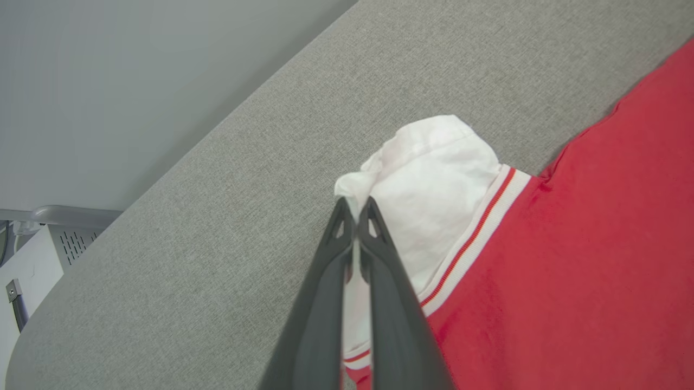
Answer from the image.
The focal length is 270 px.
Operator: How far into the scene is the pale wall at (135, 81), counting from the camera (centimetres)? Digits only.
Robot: 38
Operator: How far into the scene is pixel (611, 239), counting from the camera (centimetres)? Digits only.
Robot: 16
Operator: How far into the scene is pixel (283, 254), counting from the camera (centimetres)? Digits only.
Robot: 19
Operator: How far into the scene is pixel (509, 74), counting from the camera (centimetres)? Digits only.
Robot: 20
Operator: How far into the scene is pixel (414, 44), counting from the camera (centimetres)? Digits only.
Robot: 23
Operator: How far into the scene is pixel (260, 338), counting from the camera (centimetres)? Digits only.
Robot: 18
